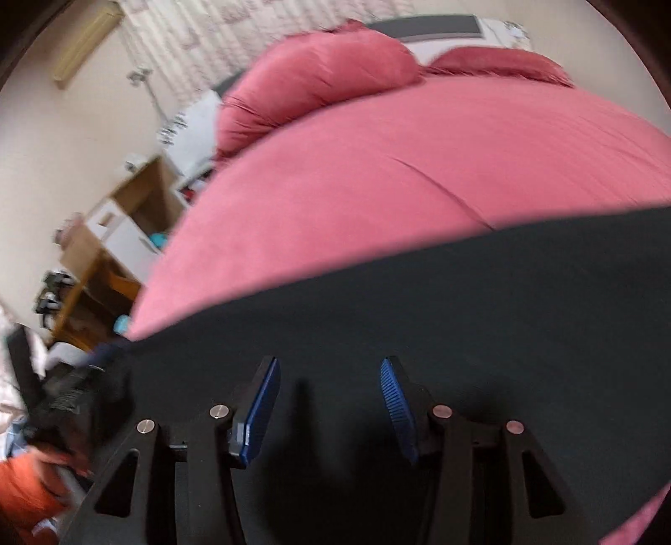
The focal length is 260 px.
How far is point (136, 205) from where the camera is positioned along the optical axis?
1.41 m

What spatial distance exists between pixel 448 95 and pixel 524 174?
49.6cm

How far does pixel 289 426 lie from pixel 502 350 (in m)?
0.14

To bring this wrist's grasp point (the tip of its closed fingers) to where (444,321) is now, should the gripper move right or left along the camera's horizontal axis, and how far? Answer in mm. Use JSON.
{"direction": "right", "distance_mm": 73}

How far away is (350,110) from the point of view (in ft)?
2.15

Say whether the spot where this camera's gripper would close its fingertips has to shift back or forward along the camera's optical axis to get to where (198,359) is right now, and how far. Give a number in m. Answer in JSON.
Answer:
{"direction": "forward", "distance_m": 0.074}

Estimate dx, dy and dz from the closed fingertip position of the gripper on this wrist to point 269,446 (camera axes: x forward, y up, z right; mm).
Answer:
(5, -60, -39)

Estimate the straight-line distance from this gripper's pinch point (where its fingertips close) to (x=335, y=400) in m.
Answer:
0.03

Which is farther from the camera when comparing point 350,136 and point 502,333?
point 350,136

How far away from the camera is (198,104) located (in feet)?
4.07

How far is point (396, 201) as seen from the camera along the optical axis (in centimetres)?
28.5

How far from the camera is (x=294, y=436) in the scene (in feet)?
0.45

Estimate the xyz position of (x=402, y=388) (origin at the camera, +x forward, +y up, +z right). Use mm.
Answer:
(93, -39, 28)

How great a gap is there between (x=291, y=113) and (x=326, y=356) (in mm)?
935

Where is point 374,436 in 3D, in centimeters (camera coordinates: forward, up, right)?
(12.4, -8.0, 2.4)

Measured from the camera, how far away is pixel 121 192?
49.26 inches

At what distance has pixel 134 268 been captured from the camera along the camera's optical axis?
1158 millimetres

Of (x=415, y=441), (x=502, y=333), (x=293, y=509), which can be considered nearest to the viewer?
(x=415, y=441)

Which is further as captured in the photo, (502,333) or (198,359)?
(198,359)

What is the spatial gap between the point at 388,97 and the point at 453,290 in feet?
2.61

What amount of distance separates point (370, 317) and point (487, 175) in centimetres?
24.2

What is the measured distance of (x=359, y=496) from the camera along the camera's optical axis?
4.04 inches

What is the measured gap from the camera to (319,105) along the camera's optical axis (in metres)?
0.77

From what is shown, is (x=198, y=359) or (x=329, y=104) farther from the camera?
(x=329, y=104)

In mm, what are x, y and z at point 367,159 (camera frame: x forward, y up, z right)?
(384, 215, 59)

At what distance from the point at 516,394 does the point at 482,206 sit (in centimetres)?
19.5

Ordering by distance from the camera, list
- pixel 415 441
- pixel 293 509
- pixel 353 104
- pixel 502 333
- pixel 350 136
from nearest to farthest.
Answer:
pixel 415 441 < pixel 293 509 < pixel 502 333 < pixel 350 136 < pixel 353 104
